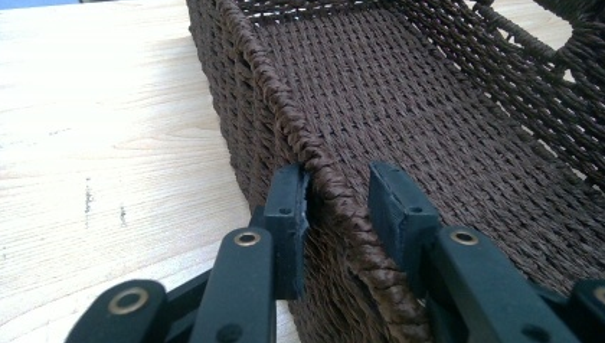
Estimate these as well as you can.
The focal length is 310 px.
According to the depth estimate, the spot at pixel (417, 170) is 0.23 meters from the camera.
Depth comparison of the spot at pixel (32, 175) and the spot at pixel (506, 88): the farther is the spot at pixel (506, 88).
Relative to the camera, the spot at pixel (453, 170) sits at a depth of 0.24 meters.
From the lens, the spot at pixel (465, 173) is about 0.24 meters away.
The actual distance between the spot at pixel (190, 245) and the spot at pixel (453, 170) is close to 0.19 meters.
